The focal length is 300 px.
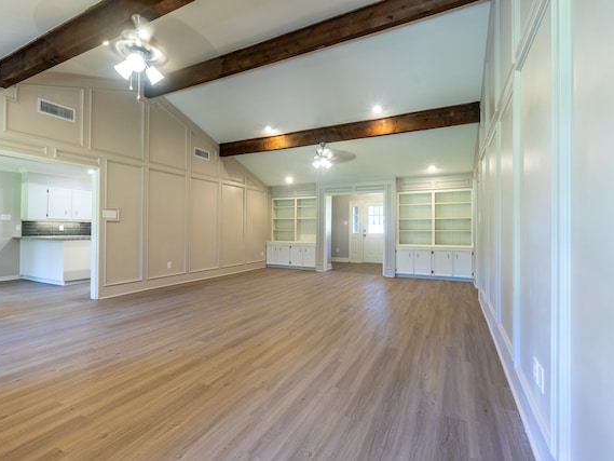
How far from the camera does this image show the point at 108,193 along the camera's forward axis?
5075mm

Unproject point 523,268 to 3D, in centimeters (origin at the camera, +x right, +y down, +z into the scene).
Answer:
(138, 24, 192)

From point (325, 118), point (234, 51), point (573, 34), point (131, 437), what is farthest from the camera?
point (325, 118)

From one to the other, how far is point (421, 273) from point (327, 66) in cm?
518

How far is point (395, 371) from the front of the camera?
8.22 ft

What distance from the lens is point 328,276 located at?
7.49 metres

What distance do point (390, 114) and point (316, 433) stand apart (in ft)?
17.3

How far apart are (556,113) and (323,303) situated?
12.9 feet

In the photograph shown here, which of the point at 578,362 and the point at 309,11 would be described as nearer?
the point at 578,362

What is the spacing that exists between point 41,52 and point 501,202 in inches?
196

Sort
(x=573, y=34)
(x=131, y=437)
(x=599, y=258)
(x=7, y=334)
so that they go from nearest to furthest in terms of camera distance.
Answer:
(x=599, y=258)
(x=573, y=34)
(x=131, y=437)
(x=7, y=334)

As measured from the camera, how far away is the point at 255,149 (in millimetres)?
7029

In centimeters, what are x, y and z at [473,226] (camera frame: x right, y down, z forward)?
(384, -10, 696)

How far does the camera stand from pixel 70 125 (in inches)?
181

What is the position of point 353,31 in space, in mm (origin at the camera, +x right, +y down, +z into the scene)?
(523, -2240, 3392)

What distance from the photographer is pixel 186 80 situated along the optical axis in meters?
4.82

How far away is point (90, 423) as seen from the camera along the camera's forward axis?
1821 millimetres

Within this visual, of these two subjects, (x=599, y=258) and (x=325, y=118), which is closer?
(x=599, y=258)

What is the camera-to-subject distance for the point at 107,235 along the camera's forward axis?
5.04 m

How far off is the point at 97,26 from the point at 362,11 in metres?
2.72

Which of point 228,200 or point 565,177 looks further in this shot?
point 228,200

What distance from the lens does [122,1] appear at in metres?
2.78

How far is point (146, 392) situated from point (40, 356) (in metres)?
1.40
